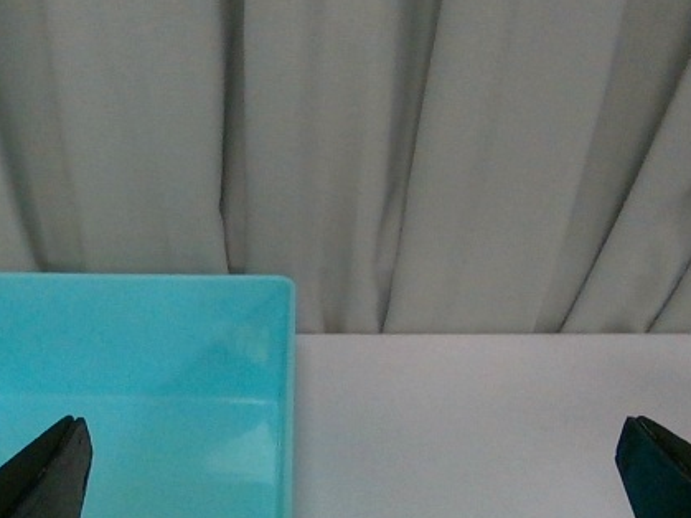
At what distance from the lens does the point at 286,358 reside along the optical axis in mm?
388

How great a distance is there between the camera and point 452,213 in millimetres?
488

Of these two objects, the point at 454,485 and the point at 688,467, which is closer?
the point at 688,467

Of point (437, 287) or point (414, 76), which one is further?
point (437, 287)

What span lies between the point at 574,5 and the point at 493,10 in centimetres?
5.1

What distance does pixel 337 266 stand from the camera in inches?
20.46

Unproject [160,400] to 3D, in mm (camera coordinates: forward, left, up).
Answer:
(464, 134, -102)

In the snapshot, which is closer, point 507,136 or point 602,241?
point 507,136

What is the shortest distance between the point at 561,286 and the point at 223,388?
0.285m

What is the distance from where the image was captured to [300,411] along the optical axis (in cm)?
46.8

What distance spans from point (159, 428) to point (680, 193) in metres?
0.410

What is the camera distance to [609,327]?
0.579 m

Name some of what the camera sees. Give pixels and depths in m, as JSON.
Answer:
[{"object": "turquoise bin", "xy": [178, 513], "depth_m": 0.380}, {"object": "grey curtain", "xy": [302, 94], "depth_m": 0.424}]

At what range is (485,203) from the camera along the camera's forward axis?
48.6 centimetres

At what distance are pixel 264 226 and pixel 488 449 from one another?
0.220 metres

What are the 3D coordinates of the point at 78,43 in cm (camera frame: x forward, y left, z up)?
(39.4, 16.4, 13.2)

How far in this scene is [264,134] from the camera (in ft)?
1.430

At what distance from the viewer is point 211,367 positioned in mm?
455
